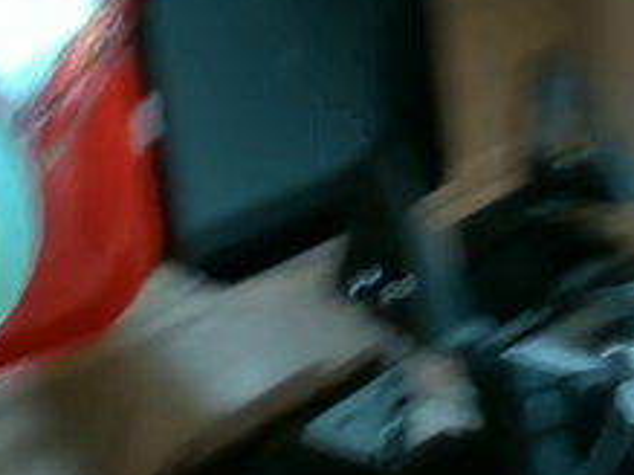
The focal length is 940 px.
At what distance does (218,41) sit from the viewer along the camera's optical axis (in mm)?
542

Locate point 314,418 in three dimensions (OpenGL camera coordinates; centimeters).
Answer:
(-0.5, -12.2, -65.2)

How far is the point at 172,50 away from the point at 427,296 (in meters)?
0.22

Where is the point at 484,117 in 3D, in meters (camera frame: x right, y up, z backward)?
(0.130, 0.097, -0.794)

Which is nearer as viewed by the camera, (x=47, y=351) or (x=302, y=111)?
(x=47, y=351)

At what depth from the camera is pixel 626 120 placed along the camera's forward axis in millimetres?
926

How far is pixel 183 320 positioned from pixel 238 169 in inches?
3.75

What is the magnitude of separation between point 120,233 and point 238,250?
89mm

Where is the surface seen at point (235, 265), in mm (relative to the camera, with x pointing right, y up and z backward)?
(-50, -16, -566)

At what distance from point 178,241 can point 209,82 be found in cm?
9.4

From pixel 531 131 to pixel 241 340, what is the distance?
224mm

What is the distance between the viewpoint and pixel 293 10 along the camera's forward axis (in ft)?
1.94

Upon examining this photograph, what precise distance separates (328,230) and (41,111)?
22.8 cm

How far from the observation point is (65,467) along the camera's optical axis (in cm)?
49.2

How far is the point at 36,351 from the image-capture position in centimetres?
46.0

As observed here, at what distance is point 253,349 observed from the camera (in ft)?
1.98

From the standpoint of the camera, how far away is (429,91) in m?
0.69

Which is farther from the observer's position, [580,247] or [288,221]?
[288,221]

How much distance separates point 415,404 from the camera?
2.296 feet

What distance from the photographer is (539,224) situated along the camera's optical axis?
17.86 inches
